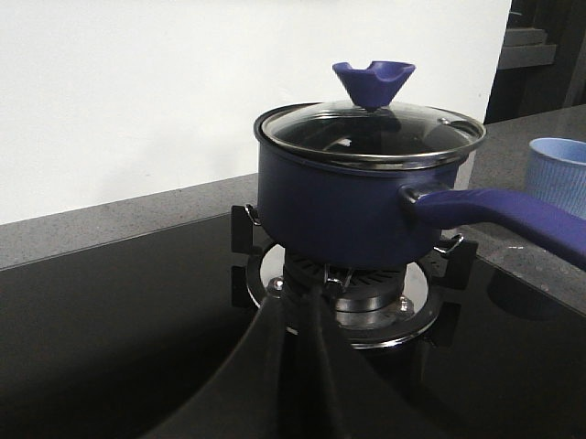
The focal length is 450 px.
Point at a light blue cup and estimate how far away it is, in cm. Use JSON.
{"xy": [559, 174], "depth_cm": 46.3}
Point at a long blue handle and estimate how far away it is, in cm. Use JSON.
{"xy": [514, 216], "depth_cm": 22.7}
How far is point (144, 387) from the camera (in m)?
0.304
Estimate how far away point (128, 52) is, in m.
0.475
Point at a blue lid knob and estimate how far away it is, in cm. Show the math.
Location: (373, 80)
Opposite edges: (373, 60), (376, 109)
Span in pixels = sqrt((376 - 373)**2 + (109 - 60)**2) = 49 px
Physical span ~ 3.3 cm
Depth = focal length * physical span / span in pixels = 450 * 3.3 / 49 = 30.3 cm
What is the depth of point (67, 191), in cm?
49.7
